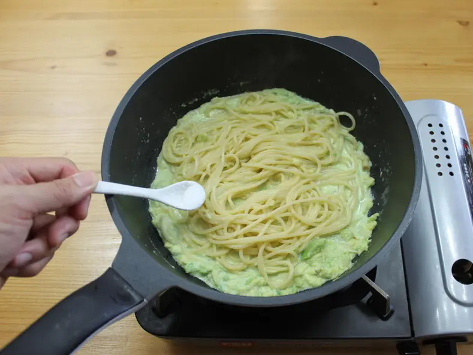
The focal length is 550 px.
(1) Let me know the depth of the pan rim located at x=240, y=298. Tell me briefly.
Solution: It's roughly 40 centimeters from the lens.
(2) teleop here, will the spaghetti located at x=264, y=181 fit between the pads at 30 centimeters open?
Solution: Yes
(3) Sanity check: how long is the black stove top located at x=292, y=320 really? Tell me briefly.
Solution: Roughly 23 centimeters at its longest.
